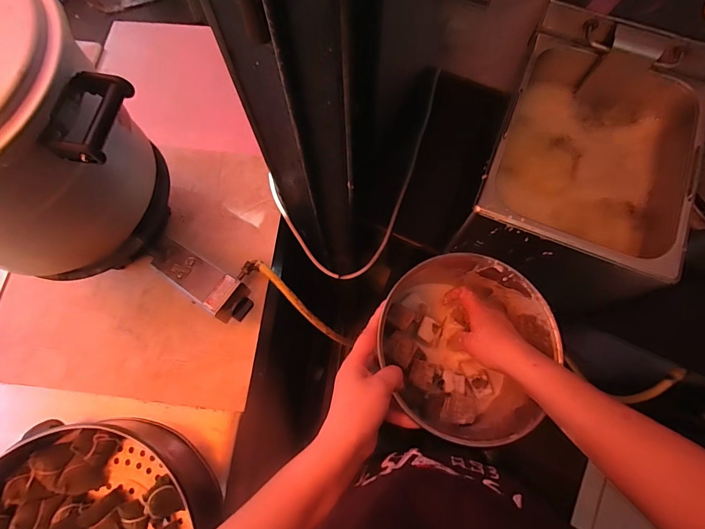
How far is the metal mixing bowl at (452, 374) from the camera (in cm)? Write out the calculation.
Endpoints: (471, 253), (471, 447)
Physical size ≈ 24.3 cm
Size in pixels = 447 − 253 = 194 px
Focal length ≈ 380 px
Distance = focal length × physical size ÷ size in pixels = 380 × 24.3 ÷ 194 = 47.6 cm
